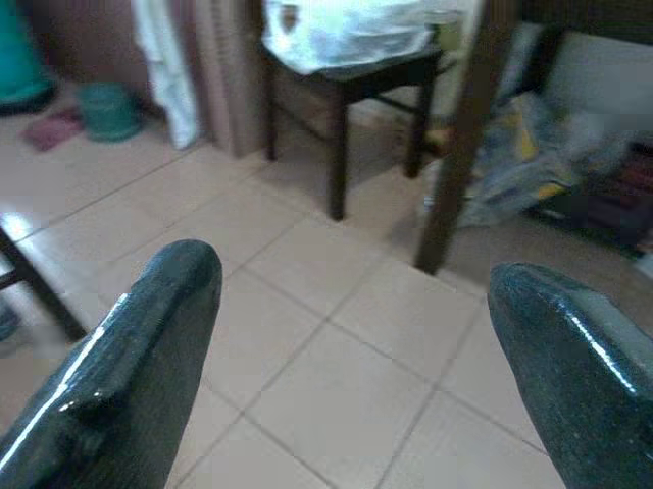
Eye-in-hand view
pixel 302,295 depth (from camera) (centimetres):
99.5
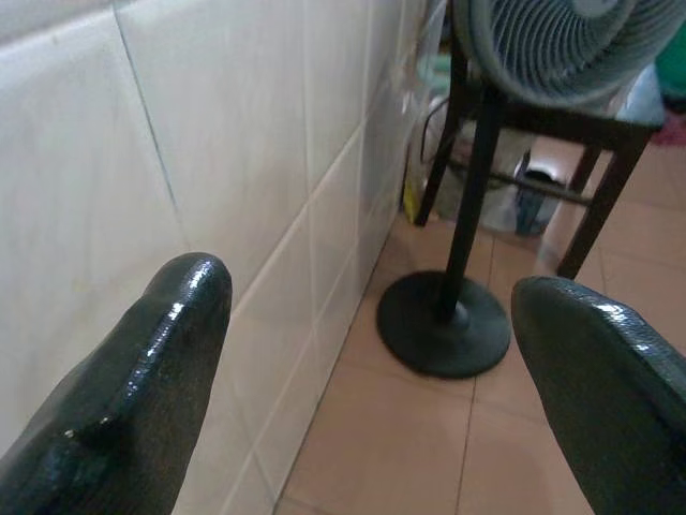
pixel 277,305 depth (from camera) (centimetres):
45.9
